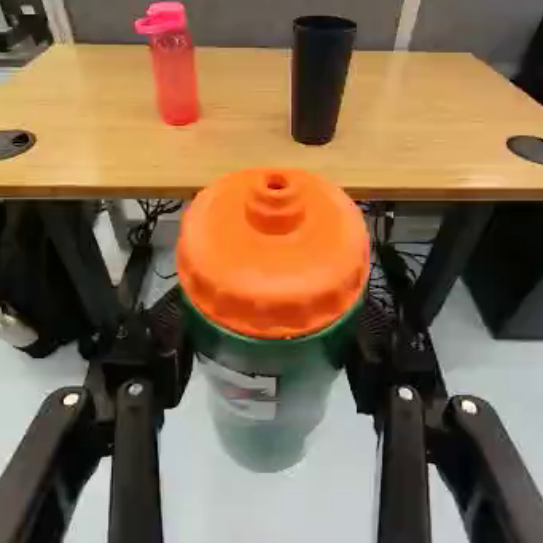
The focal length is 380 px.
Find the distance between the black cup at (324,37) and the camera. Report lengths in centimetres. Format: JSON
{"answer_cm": 48.6}

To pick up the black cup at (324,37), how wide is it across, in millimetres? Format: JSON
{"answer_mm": 74}

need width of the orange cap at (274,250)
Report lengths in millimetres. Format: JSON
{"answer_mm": 63}

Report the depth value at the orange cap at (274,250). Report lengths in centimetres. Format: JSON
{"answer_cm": 11.9}

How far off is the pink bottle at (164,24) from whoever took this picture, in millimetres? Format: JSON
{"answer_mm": 522}

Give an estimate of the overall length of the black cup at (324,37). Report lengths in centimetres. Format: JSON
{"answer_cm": 18.1}

